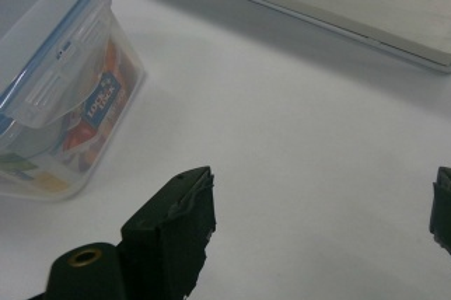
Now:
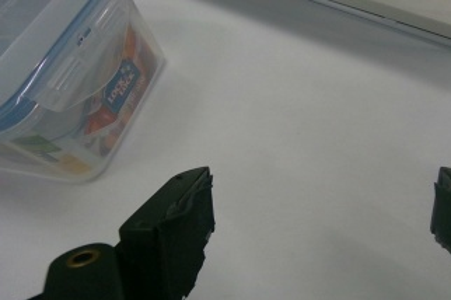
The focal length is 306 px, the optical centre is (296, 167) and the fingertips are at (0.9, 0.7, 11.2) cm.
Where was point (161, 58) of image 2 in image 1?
[142, 71]
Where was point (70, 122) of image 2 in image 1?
[48, 139]
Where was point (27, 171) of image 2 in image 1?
out of view
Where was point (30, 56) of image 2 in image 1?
[7, 70]
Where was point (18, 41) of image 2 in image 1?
out of view
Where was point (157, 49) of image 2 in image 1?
[137, 62]
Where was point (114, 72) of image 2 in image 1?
[94, 85]
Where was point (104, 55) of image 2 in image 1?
[84, 69]
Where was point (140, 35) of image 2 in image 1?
[120, 48]
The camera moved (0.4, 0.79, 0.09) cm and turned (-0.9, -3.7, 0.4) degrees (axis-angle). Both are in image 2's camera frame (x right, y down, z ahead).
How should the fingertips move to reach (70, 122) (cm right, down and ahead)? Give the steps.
Match in image 1: (48, 139)
Lens distortion: small
Corrected for the turn = (48, 139) rotated by (0.9, 3.7, -0.4) degrees = (79, 137)
Disparity in y = 137 - 122 = 15 px
Pixels from centre = 137 - 167 = -30 px
Depth = (focal length × move down - pixels from centre × move ahead) / disparity = (306 × 0.79 - (-30) × 0.09) / 15 = (241.74 - (-2.7)) / 15 = 244.44 / 15 = 16.3 cm
Right of the camera ≈ -12.2 cm
Down from the camera ≈ -2.4 cm
Offset = (right, down, depth) - fingertips = (-12.2, -2.4, 16.3) - (0.9, 0.7, 11.2) = (-13.1, -3.1, 5.1) cm
Is that point where the fingertips would close? no
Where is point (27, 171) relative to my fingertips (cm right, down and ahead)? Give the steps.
Match in image 1: out of view, so can't triangulate
Depth by eye ≈ 19.1 cm
Right of the camera ≈ -17.0 cm
Down from the camera ≈ 0.2 cm
Offset = (right, down, depth) - fingertips = (-17.0, 0.2, 19.1) - (0.9, 0.7, 11.2) = (-17.9, -0.5, 7.9) cm
Is that point where the fingertips would close? no
